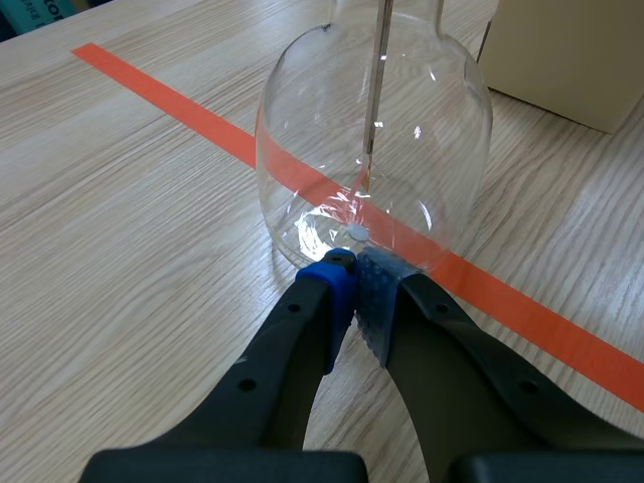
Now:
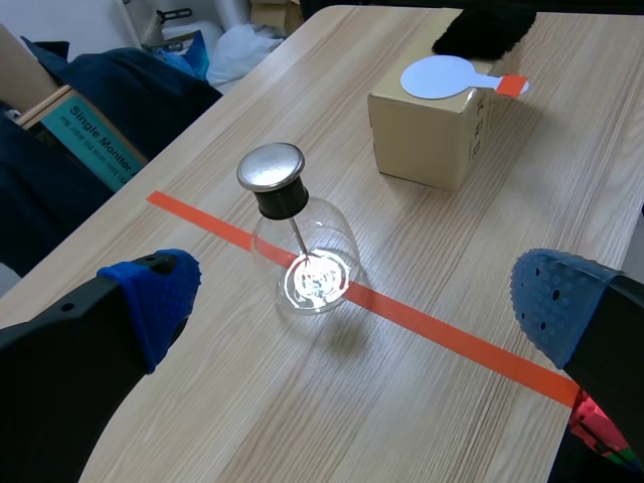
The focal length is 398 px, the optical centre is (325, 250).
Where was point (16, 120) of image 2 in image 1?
out of view
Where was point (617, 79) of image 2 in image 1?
out of view
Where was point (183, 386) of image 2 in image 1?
[30, 394]
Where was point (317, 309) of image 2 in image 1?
hidden
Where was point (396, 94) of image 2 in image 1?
out of view
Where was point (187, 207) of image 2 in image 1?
[138, 74]
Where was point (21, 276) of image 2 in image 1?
out of view
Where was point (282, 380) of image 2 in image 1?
hidden
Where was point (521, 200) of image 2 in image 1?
out of view
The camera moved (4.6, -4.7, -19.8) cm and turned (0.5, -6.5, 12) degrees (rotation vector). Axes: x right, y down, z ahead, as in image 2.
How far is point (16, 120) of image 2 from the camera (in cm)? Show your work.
Same point in image 1: out of view, so can't triangulate
Depth by eye ≈ 52.4 cm
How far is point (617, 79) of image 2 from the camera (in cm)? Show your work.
Same point in image 1: out of view, so can't triangulate
Depth by eye ≈ 46.4 cm
